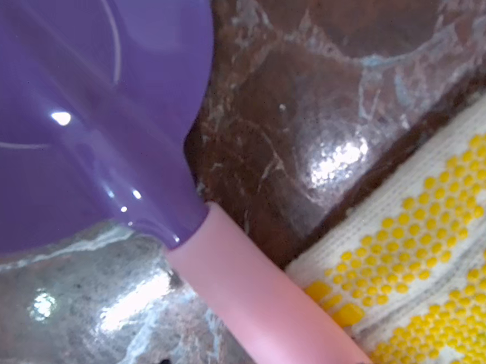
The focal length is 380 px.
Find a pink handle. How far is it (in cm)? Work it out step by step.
Pixel: (306, 353)
Edges: (254, 359), (315, 303)
Apparent span = sqrt((315 - 254)^2 + (359 - 303)^2) = 83 px
Physical span: about 2.1 cm
Distance from the camera = focal length * physical span / apparent span = 380 * 2.1 / 83 = 9.6 cm
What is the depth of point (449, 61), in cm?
9.2
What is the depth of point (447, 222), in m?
0.101
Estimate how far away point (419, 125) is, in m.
0.098
